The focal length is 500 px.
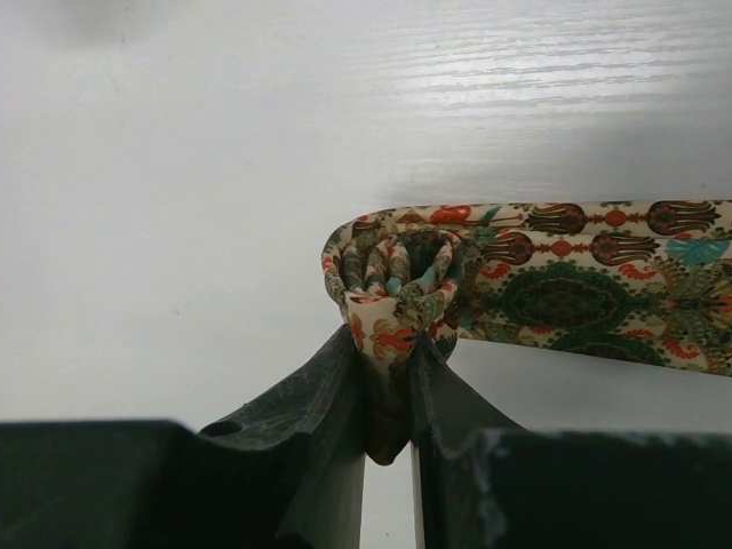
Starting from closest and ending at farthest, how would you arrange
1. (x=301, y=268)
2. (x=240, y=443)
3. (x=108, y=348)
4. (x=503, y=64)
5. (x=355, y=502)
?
1. (x=240, y=443)
2. (x=355, y=502)
3. (x=503, y=64)
4. (x=301, y=268)
5. (x=108, y=348)

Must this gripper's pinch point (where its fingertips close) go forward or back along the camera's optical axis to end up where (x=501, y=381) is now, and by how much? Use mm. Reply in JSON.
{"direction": "forward", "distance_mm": 38}

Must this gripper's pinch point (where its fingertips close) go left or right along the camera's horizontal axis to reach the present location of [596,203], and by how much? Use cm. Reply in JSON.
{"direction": "right", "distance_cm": 6.7}

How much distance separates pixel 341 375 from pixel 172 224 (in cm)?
17.0

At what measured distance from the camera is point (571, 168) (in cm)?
15.8

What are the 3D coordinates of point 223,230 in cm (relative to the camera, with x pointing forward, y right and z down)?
(22.9, -6.4, -2.0)

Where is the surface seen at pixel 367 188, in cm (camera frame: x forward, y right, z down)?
(19.2, 0.1, -3.3)

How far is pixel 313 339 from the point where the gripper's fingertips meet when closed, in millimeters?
79

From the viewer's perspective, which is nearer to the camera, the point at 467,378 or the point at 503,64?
the point at 503,64

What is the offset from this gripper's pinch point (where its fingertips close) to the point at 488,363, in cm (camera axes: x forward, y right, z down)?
(3.9, 4.1, 1.6)

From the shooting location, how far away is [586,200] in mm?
158

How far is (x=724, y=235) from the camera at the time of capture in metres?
0.134

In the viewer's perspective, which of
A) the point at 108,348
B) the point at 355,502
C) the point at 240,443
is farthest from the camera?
the point at 108,348

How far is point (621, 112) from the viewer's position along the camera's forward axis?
0.147m

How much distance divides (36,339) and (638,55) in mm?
348

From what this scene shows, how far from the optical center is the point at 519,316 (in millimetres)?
165

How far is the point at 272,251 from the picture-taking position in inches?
8.64

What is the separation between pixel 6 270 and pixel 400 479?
10.40 inches

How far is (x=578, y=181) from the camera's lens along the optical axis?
158 millimetres

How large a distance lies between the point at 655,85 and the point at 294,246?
0.144 meters

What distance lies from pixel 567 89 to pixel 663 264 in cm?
6.2

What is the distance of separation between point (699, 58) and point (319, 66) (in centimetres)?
12.6

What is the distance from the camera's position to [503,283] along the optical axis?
16.3 centimetres

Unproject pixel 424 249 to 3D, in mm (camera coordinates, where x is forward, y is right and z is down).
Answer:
(157, 19, -8)

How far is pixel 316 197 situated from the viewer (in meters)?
0.203

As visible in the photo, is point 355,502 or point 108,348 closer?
point 355,502

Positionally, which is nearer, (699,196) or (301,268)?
(699,196)
